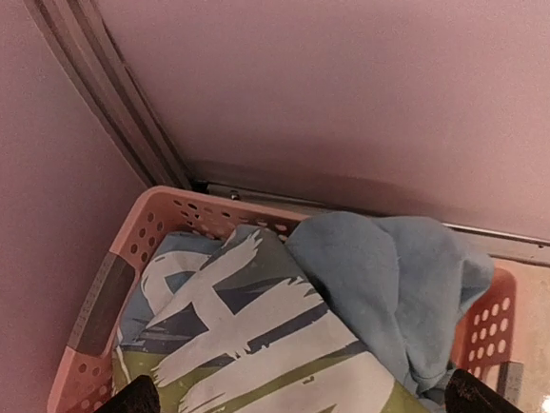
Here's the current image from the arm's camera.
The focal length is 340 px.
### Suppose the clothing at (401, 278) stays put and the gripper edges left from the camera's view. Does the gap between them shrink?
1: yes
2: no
2

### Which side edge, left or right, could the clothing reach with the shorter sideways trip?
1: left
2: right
2

